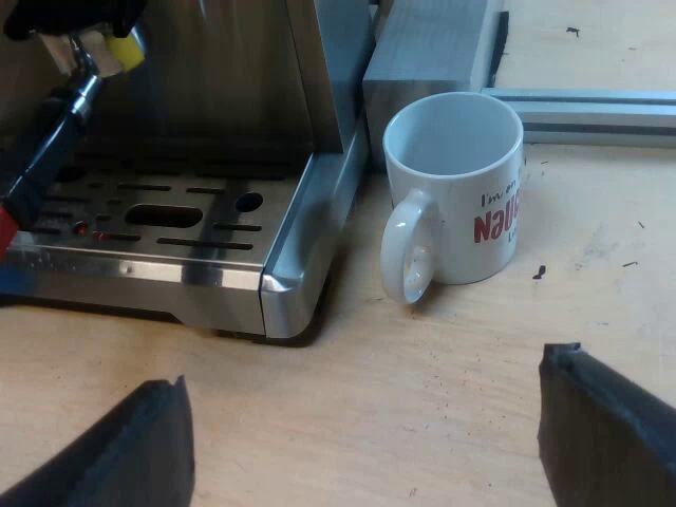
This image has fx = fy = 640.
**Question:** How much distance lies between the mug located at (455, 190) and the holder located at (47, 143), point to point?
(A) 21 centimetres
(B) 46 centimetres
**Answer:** (A) 21 centimetres

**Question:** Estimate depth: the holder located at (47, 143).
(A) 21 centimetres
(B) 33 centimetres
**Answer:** (B) 33 centimetres

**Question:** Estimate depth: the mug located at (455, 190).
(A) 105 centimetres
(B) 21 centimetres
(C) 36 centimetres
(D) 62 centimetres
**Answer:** (C) 36 centimetres

